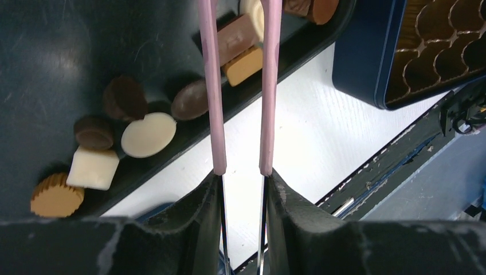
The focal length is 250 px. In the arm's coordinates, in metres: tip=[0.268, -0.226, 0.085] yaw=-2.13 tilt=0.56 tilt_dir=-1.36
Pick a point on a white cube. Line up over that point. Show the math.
White cube: pixel (95, 163)
Spot straight below the gripper: (207, 121)
Offset right in the picture ≈ -0.085 m
Offset up in the picture ≈ -0.007 m
Picture right, in the arm's axes = (cos(yaw), sin(yaw)) = (cos(-2.13), sin(-2.13)) = (-0.531, -0.848)
Picture up, in the arm's axes = (-sin(yaw), cos(yaw)) = (0.848, -0.531)
Move = offset right × picture right + offset up × picture up = -0.085 × (-0.531, -0.848) + (-0.007) × (0.848, -0.531) = (0.039, 0.076) m
Target = tip + move = (0.268, -0.226) + (0.039, 0.076) = (0.307, -0.150) m
Distance to move = √(0.039² + 0.076²) = 0.085 m
Lined up already (within 0.02 m)? 0.085 ≥ 0.02, so no
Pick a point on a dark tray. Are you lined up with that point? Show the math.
Dark tray: pixel (78, 42)
Spot straight below the gripper: (207, 121)
Offset right in the picture ≈ -0.076 m
Offset up in the picture ≈ 0.068 m
Picture right, in the arm's axes = (cos(yaw), sin(yaw)) = (cos(-2.13), sin(-2.13)) = (-0.531, -0.848)
Picture up, in the arm's axes = (-sin(yaw), cos(yaw)) = (0.848, -0.531)
Move = offset right × picture right + offset up × picture up = -0.076 × (-0.531, -0.848) + 0.068 × (0.848, -0.531) = (0.098, 0.028) m
Target = tip + move = (0.268, -0.226) + (0.098, 0.028) = (0.366, -0.198) m
Distance to move = √(0.098² + 0.028²) = 0.102 m
Lined up (within 0.02 m)? 0.102 ≥ 0.02, so no
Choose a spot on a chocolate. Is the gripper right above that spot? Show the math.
Chocolate: pixel (125, 106)
Spot straight below the gripper: (207, 121)
Offset right in the picture ≈ -0.057 m
Offset up in the picture ≈ 0.033 m
Picture right, in the arm's axes = (cos(yaw), sin(yaw)) = (cos(-2.13), sin(-2.13)) = (-0.531, -0.848)
Picture up, in the arm's axes = (-sin(yaw), cos(yaw)) = (0.848, -0.531)
Move = offset right × picture right + offset up × picture up = -0.057 × (-0.531, -0.848) + 0.033 × (0.848, -0.531) = (0.058, 0.031) m
Target = tip + move = (0.268, -0.226) + (0.058, 0.031) = (0.326, -0.195) m
Distance to move = √(0.058² + 0.031²) = 0.066 m
Lined up (within 0.02 m)? 0.066 ≥ 0.02, so no
